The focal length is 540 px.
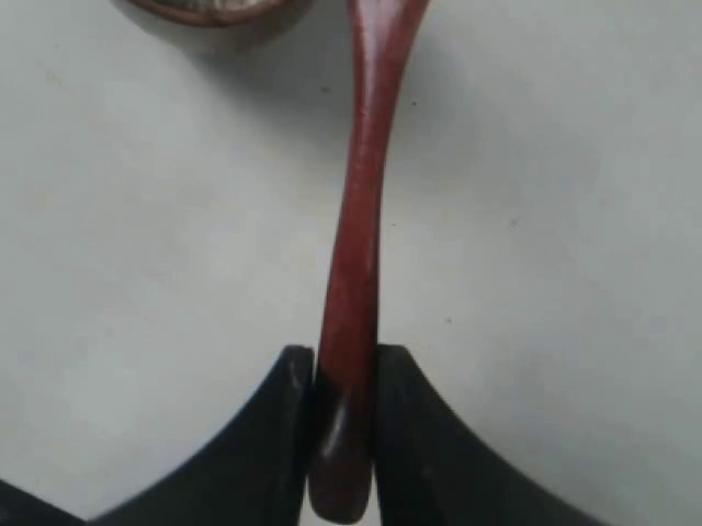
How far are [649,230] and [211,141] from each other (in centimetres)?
21.6

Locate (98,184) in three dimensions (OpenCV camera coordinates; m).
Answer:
(-0.097, -0.022, 0.210)

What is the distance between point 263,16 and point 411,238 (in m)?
0.131

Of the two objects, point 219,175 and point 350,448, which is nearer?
point 350,448

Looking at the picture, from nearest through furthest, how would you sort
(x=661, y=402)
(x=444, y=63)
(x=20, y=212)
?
1. (x=20, y=212)
2. (x=444, y=63)
3. (x=661, y=402)

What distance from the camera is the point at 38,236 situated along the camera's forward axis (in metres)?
0.211

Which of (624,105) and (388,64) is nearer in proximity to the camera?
(388,64)

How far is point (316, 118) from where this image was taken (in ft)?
0.730

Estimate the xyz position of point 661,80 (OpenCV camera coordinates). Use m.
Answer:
(0.145, -0.074, 0.253)

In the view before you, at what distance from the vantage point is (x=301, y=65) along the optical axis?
21.6 centimetres

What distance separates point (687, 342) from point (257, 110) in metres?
0.260

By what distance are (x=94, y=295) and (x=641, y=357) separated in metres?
0.274

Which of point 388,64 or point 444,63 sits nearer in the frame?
point 388,64

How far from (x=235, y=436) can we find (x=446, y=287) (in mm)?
186

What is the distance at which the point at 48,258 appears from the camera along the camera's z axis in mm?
213

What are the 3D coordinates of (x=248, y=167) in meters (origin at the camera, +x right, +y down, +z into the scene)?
(-0.041, -0.030, 0.221)

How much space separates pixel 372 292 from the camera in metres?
0.108

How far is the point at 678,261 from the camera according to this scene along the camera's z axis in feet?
0.927

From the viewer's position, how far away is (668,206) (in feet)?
0.893

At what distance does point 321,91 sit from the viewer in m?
0.220

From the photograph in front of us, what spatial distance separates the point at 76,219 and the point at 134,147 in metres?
0.036

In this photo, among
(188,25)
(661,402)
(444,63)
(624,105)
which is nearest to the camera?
(188,25)

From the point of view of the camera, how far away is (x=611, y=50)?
24.4 cm
